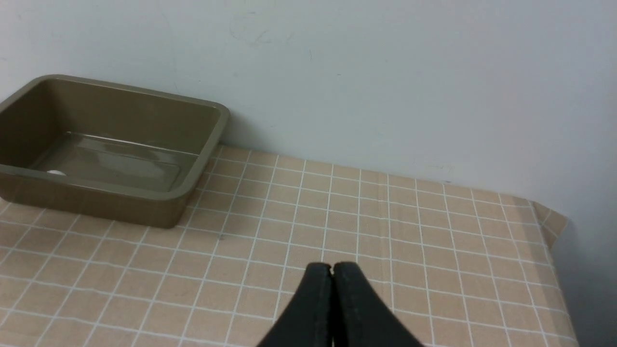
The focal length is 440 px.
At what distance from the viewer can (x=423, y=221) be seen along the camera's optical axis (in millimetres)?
681

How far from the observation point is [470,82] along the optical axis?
2.090ft

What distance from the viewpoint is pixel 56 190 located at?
1.808ft

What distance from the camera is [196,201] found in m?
0.649

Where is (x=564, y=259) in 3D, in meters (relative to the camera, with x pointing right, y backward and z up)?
(0.477, -0.852, -0.152)

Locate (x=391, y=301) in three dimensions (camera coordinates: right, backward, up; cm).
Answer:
(9.4, -56.1, -15.5)

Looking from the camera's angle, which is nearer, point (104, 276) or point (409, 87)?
point (104, 276)

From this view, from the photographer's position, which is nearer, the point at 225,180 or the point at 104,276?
the point at 104,276

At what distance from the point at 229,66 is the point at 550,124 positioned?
49.4 cm

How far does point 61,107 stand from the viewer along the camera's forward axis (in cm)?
70.2

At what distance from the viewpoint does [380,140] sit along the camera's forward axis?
72.1 cm

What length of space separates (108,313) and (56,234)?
0.148 metres

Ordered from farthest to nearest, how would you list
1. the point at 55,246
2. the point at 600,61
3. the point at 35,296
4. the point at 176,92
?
the point at 176,92 > the point at 600,61 > the point at 55,246 > the point at 35,296

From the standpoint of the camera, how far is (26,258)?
0.538 metres

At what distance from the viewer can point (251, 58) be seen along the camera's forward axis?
655 mm

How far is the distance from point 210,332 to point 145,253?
0.145 m

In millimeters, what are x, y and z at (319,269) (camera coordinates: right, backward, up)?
(0, -109, -22)

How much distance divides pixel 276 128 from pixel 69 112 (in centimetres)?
33.3

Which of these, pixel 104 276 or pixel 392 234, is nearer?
pixel 104 276

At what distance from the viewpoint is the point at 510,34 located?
0.585 meters

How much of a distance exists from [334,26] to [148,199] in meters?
0.337

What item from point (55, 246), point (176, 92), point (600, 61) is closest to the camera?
point (55, 246)

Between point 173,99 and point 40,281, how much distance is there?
31.3 centimetres
